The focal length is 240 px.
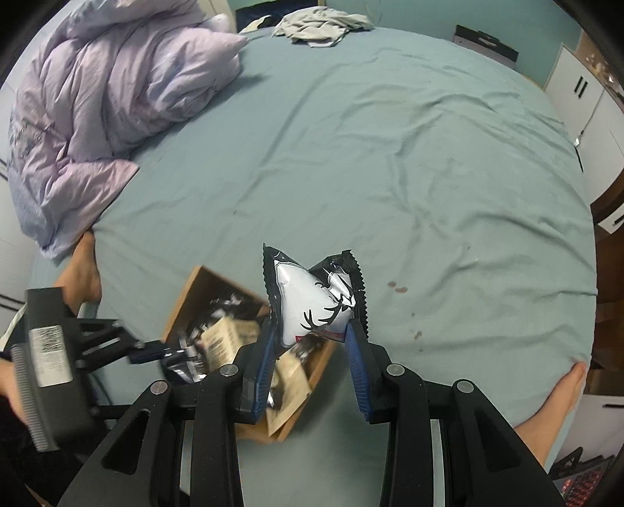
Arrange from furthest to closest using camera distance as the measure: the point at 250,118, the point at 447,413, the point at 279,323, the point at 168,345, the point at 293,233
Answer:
the point at 250,118 → the point at 293,233 → the point at 168,345 → the point at 279,323 → the point at 447,413

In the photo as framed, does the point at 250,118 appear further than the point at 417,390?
Yes

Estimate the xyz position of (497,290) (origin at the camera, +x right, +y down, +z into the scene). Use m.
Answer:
(0.246, 0.038, 0.253)

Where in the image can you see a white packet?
(312,300)

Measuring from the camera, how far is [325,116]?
377mm

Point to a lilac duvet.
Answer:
[97, 98]

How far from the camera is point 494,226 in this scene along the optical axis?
0.277 metres

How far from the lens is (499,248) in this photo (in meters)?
0.267

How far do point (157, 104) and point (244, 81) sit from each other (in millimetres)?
220

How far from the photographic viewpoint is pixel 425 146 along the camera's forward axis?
0.331m

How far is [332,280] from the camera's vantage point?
131 millimetres

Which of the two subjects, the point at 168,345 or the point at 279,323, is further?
the point at 168,345

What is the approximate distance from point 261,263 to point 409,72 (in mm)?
528

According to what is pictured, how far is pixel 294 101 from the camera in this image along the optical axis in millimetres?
402

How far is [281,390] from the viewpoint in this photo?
0.688ft

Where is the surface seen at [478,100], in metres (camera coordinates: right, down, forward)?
(0.360, -0.351, 0.346)

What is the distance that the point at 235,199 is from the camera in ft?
1.156

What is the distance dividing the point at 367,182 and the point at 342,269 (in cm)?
23.2

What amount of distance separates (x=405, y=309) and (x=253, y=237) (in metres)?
0.220
